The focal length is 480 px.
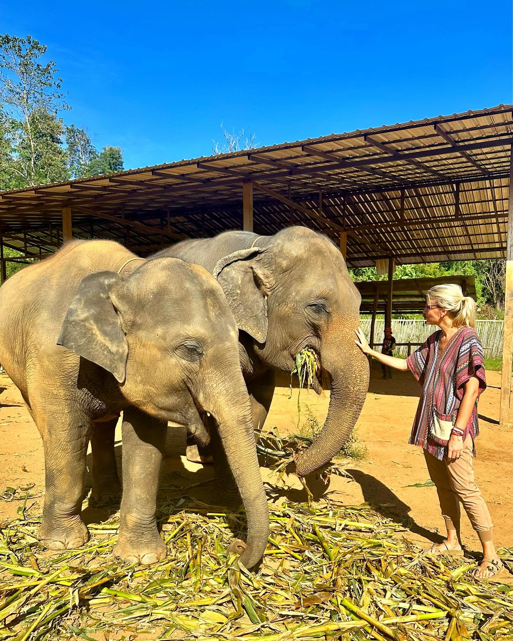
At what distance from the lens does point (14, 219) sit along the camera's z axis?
1319 cm

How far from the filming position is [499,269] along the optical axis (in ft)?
93.5

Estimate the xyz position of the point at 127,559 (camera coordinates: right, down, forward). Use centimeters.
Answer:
(-80, 148, 298)

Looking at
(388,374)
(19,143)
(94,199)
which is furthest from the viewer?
(19,143)

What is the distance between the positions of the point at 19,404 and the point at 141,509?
22.4 ft

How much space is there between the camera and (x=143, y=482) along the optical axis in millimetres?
2982

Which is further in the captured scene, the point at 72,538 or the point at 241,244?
the point at 241,244

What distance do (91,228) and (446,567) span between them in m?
13.9

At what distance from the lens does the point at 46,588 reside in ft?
8.71

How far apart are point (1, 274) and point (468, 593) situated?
701 inches

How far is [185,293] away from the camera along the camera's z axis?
2.56 m

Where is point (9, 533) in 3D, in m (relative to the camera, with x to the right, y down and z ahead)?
(-1.70, 1.46, 3.32)

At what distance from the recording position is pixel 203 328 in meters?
2.50

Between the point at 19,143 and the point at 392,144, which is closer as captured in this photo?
the point at 392,144

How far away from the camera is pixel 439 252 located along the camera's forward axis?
13.1 m

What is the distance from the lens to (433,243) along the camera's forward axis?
506 inches

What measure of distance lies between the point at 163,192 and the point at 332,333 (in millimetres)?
6971

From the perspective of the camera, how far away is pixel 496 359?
54.3 ft

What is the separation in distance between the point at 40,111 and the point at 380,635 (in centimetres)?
3663

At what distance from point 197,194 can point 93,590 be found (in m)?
8.35

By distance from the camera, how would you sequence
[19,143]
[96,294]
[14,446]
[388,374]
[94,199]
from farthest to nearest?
[19,143], [388,374], [94,199], [14,446], [96,294]

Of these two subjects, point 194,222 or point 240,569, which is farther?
point 194,222

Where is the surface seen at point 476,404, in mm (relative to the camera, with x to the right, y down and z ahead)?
(1407, 534, 3088)
